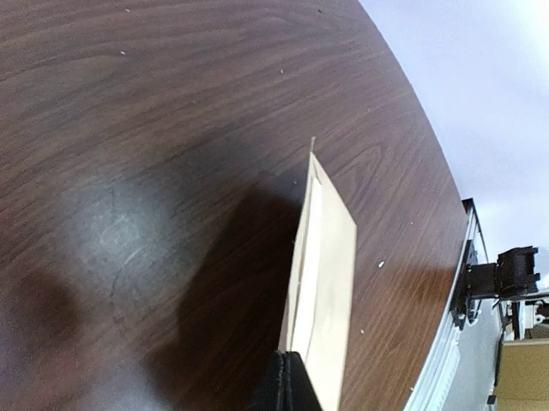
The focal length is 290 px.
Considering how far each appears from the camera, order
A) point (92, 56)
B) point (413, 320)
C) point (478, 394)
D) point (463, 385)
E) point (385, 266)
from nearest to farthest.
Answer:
1. point (92, 56)
2. point (385, 266)
3. point (413, 320)
4. point (463, 385)
5. point (478, 394)

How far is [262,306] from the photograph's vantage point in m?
0.20

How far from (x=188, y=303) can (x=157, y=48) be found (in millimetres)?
183

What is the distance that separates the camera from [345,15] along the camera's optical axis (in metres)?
0.39

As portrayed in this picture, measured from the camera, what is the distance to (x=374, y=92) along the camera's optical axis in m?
0.37

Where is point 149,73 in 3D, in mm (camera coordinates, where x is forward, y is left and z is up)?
(172, 93, 99)

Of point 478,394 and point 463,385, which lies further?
point 478,394

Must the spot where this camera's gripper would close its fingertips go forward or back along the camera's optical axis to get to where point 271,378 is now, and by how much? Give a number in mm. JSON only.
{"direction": "back", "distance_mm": 17}

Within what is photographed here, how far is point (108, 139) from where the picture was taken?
0.490 feet

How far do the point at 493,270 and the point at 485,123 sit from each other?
0.980 ft

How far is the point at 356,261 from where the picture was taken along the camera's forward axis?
27.0cm

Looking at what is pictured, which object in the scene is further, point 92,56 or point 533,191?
point 533,191

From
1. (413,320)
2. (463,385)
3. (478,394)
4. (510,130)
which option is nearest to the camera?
(413,320)

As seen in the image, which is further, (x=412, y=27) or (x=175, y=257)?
(x=412, y=27)

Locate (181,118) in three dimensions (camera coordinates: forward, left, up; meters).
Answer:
(0.183, 0.069, 0.066)

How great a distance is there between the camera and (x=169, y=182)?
0.561 feet

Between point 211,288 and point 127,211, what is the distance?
0.231ft

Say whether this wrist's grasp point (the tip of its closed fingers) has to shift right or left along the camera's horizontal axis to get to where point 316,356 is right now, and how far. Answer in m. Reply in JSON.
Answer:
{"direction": "right", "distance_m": 0.023}

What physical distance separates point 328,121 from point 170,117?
0.17m

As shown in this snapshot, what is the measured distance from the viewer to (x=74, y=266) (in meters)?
0.13

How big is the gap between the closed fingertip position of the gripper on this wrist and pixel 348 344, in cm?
17.6

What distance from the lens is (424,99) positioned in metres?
0.53

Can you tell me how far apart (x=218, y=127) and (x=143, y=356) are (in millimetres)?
161

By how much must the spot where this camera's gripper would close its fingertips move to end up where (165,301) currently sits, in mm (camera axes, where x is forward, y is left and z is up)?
(62, 69, 2)

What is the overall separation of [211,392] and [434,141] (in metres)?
0.55

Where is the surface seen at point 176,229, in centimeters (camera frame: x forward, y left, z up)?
(16.8, 6.4, -0.9)

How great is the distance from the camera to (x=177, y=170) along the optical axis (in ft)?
0.58
